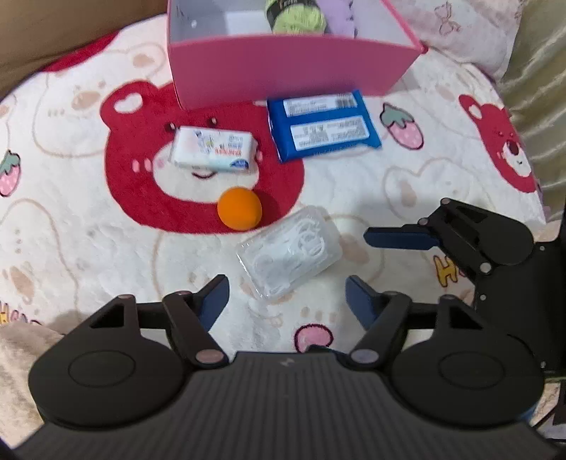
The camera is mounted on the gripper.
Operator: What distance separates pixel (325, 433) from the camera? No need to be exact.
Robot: Approximately 38mm.
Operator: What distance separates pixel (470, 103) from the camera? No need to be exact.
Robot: Approximately 390mm.
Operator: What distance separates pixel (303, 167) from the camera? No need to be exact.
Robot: Approximately 297mm.
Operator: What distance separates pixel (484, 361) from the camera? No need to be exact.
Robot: Approximately 49mm.
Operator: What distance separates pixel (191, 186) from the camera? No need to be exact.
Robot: Approximately 267mm.
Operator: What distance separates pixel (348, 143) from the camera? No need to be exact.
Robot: Approximately 301mm.
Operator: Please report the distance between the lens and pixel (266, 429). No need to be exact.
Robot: It's about 40mm away.
